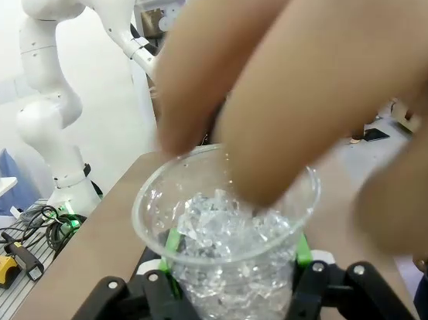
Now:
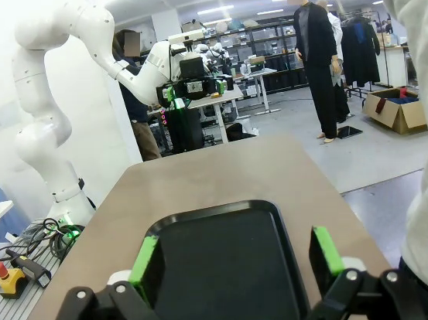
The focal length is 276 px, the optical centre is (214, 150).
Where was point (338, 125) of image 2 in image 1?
[366, 126]
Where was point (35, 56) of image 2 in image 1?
[45, 27]
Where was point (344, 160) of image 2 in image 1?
[368, 165]
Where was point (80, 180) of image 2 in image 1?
[86, 166]
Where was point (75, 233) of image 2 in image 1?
[75, 223]
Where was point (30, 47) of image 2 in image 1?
[39, 17]
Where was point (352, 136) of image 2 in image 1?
[379, 140]
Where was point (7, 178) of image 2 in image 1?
[20, 149]
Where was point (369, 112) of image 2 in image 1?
[398, 117]
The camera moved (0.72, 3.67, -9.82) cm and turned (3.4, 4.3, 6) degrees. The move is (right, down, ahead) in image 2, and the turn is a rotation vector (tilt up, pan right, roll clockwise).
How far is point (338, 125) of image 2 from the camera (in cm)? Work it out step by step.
In image 1: (366, 126)
Lens distortion: too large to triangulate
Depth ~ 335.9 cm
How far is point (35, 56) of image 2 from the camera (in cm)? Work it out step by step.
In image 1: (45, 27)
Lens distortion: too large to triangulate
Depth ~ 64.8 cm
